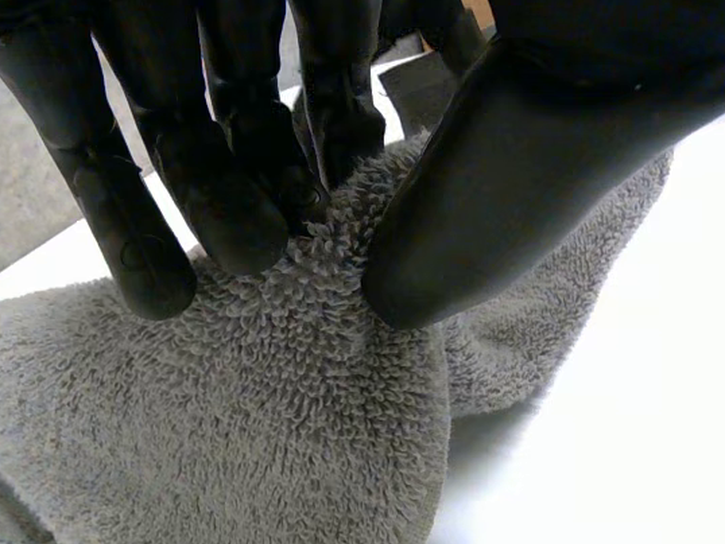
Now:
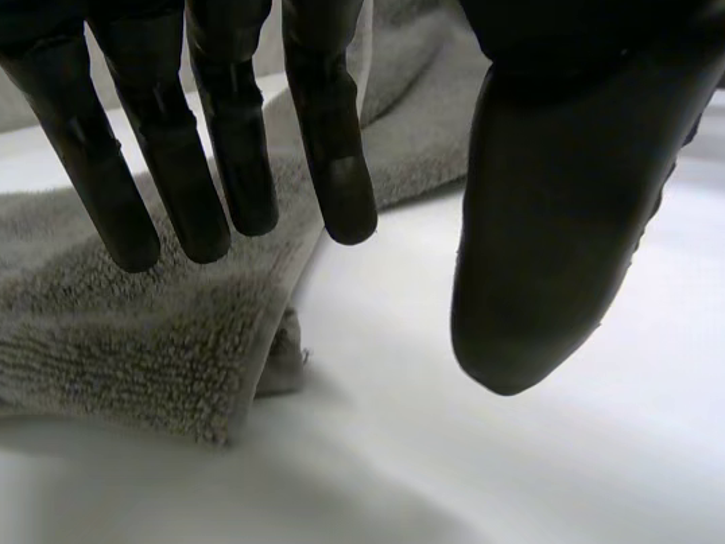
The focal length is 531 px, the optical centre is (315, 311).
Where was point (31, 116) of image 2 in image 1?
[62, 220]
